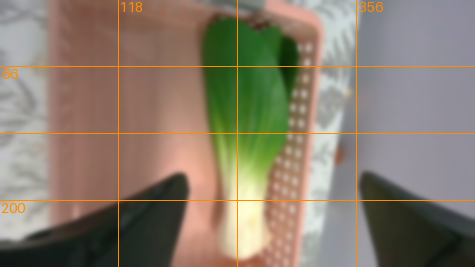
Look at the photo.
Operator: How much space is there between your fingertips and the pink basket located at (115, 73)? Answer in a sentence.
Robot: The pink basket located at (115, 73) is 20.3 cm away.
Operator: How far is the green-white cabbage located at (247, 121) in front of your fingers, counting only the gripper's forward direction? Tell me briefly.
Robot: Close to 10.4 cm.
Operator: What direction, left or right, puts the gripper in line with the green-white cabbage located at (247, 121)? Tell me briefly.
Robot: Left, I think.
